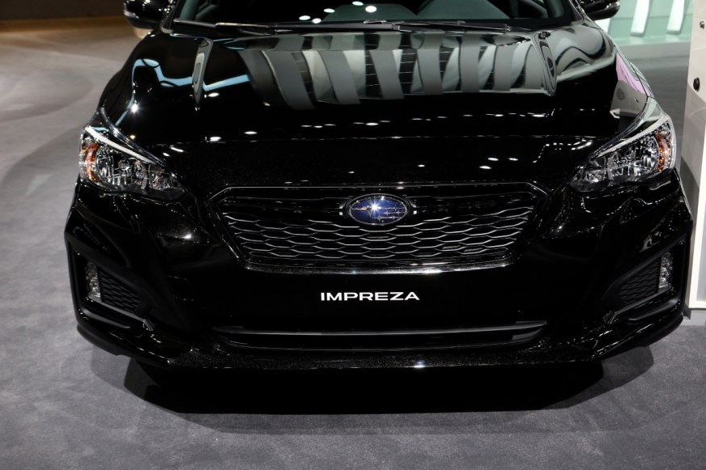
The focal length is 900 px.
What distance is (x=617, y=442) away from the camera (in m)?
2.19

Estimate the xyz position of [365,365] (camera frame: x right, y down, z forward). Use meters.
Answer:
(0.03, 0.30, 2.06)

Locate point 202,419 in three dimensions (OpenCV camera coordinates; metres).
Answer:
(-0.39, 0.48, 2.34)

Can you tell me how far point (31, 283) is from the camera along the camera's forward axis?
3.28 m

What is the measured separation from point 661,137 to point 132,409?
1.51 m

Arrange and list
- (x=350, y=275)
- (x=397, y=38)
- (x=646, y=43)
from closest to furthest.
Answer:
(x=350, y=275)
(x=397, y=38)
(x=646, y=43)

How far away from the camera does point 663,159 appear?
6.92 feet

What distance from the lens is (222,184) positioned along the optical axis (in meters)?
1.93

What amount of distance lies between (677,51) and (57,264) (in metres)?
7.41

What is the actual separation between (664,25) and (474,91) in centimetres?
818

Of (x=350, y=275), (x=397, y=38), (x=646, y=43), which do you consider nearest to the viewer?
(x=350, y=275)

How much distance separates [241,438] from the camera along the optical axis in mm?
2247

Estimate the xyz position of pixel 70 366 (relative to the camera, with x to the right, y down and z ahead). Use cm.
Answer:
(-82, 39, 264)

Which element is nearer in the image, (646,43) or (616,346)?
(616,346)

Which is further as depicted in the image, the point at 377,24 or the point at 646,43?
the point at 646,43

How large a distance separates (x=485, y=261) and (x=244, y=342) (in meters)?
0.58

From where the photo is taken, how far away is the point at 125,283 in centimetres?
208

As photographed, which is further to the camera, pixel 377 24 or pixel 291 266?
pixel 377 24

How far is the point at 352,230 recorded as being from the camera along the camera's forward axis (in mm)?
1925

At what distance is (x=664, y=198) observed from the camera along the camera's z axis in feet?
6.80

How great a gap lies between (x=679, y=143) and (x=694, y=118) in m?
2.71

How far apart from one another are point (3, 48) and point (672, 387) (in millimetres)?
9069

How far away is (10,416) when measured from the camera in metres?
2.37
